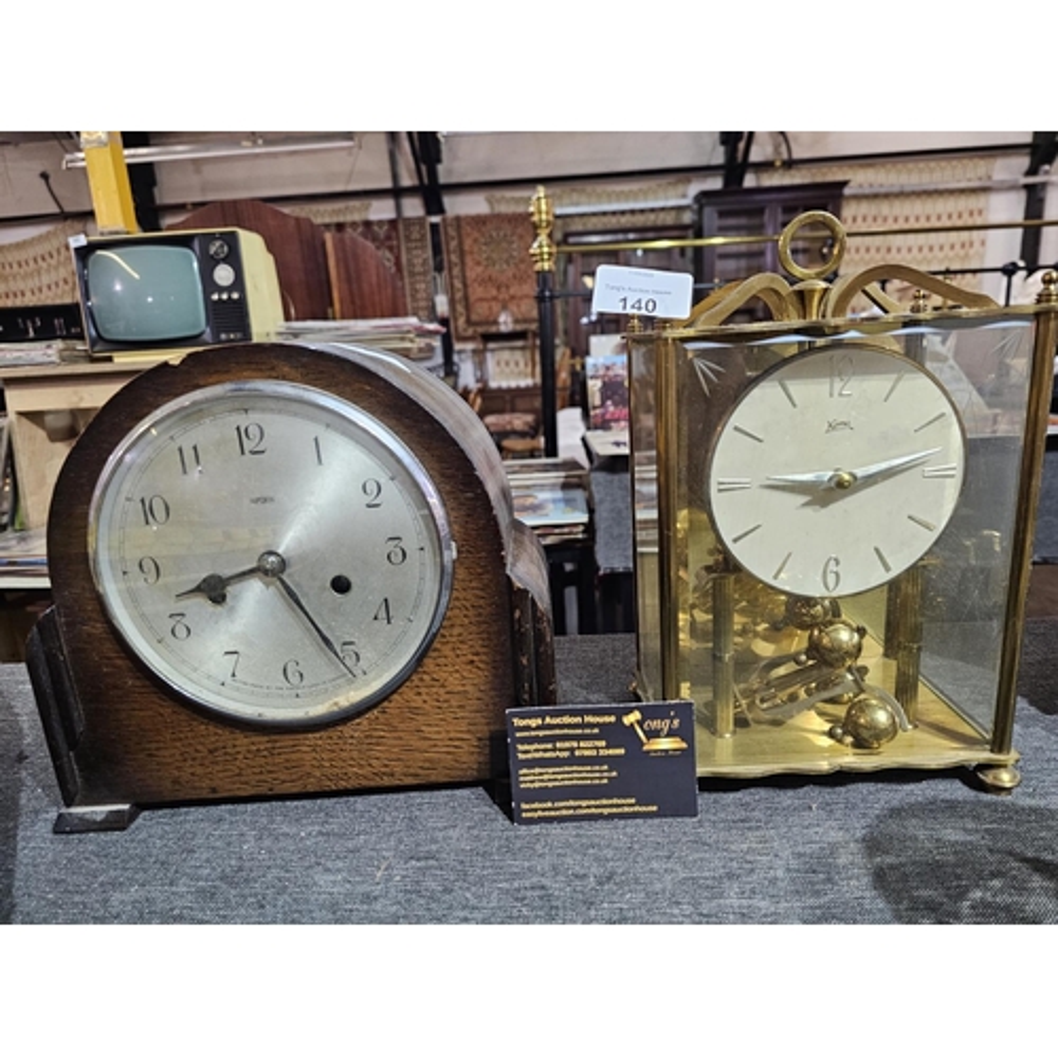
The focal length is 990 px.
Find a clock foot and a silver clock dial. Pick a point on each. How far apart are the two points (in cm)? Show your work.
Clock foot: at (96, 817), depth ≈ 48.4 cm
Silver clock dial: at (271, 551), depth ≈ 45.4 cm
Offset across the image ≈ 16.1 cm
Depth offset = 48.4 - 45.4 = 3.0 cm
Total distance = √(offset across the image² + depth offset²) = √(16.1² + 3.0²) = 16.4 cm
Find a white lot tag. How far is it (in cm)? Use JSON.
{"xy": [642, 293], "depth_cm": 45.0}
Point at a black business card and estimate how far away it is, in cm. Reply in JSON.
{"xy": [602, 762], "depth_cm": 46.5}
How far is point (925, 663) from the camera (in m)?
0.51
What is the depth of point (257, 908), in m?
0.43
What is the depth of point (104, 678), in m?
0.47
